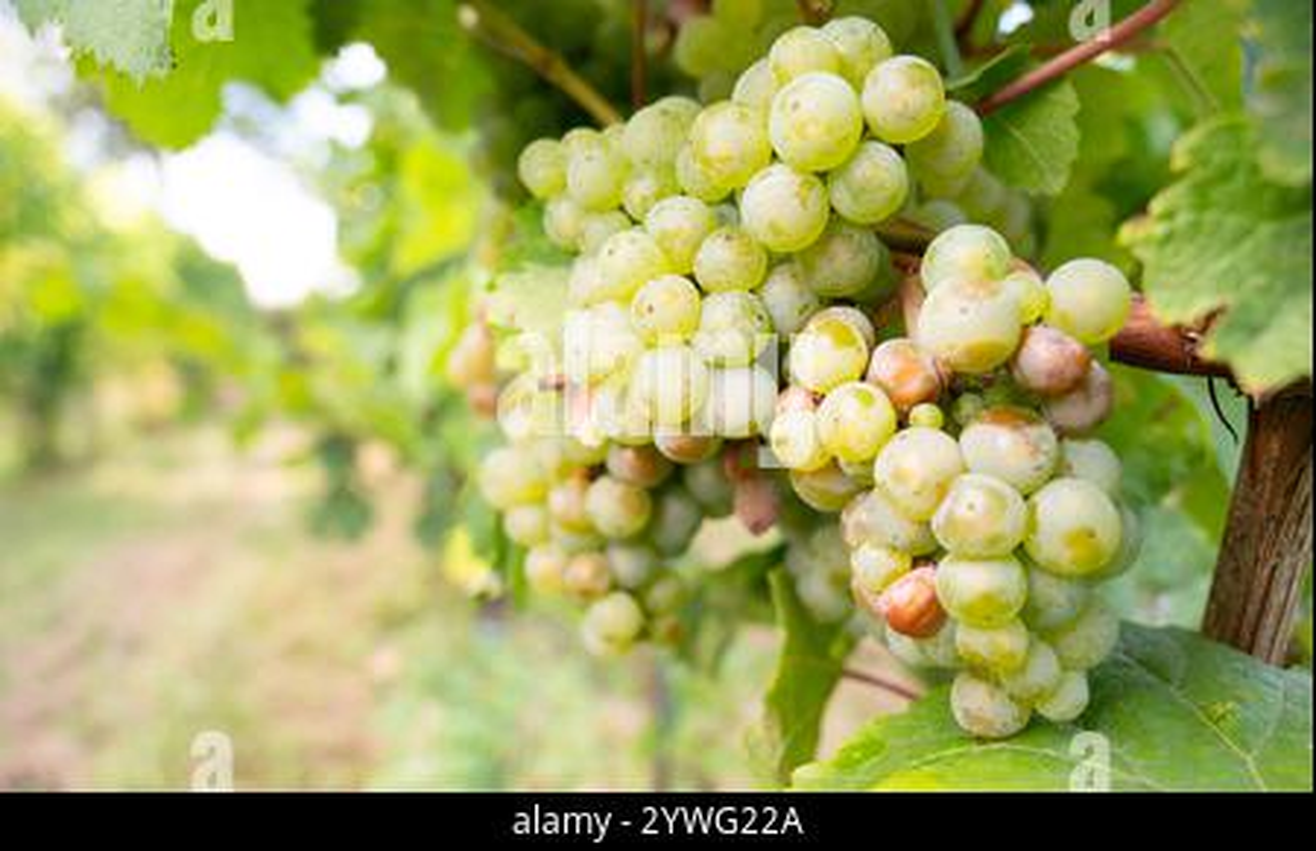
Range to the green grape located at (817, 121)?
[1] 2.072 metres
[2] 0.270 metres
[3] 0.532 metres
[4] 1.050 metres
2
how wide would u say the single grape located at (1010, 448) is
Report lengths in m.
0.014 metres
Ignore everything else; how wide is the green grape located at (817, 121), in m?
0.014 metres
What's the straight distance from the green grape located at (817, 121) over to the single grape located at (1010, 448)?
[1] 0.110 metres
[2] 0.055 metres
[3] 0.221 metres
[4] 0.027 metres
2
